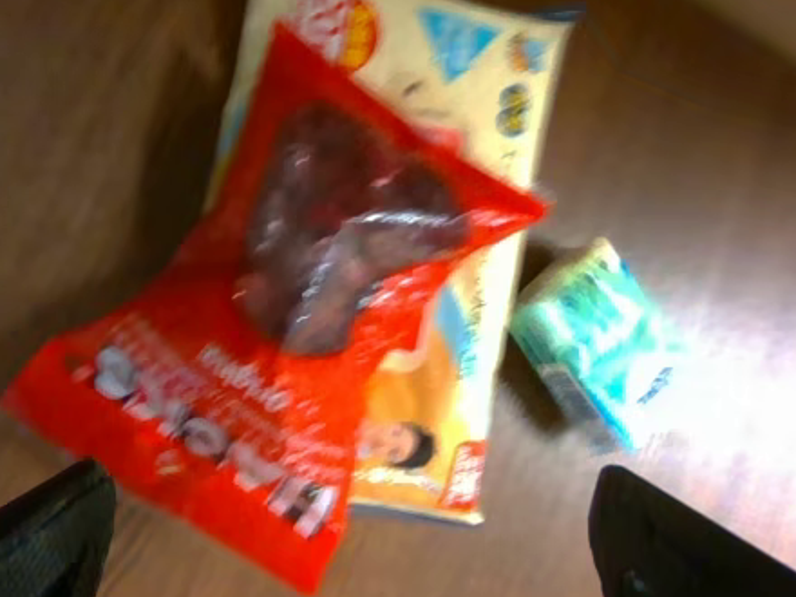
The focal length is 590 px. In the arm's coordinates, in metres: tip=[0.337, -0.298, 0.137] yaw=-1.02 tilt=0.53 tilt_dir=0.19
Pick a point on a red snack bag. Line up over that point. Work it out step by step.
Red snack bag: pixel (199, 391)
Spot straight below the gripper: (295, 411)
Gap right in the picture ≈ -0.028 m
Gap up in the picture ≈ 0.006 m
Picture right, in the arm's axes = (cos(yaw), sin(yaw)) = (cos(-1.02), sin(-1.02)) = (0.523, -0.852)
Picture up, in the arm's axes = (-sin(yaw), cos(yaw)) = (0.852, 0.523)
Move = gap right × picture right + gap up × picture up = -0.028 × (0.523, -0.852) + 0.006 × (0.852, 0.523) = (-0.010, 0.027) m
Goal = tip + move = (0.337, -0.298) + (-0.010, 0.027) = (0.327, -0.271) m
Length of the move = √((-0.010)² + 0.027²) = 0.029 m
Lined up to begin with (within 0.02 m)? 0.029 ≥ 0.02, so no
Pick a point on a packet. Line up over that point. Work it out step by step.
Packet: pixel (594, 333)
Spot straight below the gripper: (295, 411)
Gap right in the picture ≈ 0.128 m
Gap up in the picture ≈ 0.021 m
Picture right, in the arm's axes = (cos(yaw), sin(yaw)) = (cos(-1.02), sin(-1.02)) = (0.523, -0.852)
Picture up, in the arm's axes = (-sin(yaw), cos(yaw)) = (0.852, 0.523)
Move = gap right × picture right + gap up × picture up = 0.128 × (0.523, -0.852) + 0.021 × (0.852, 0.523) = (0.085, -0.098) m
Goal = tip + move = (0.337, -0.298) + (0.085, -0.098) = (0.422, -0.396) m
Length of the move = √(0.085² + (-0.098)²) = 0.130 m
Lined up to begin with (within 0.02 m)? 0.130 ≥ 0.02, so no
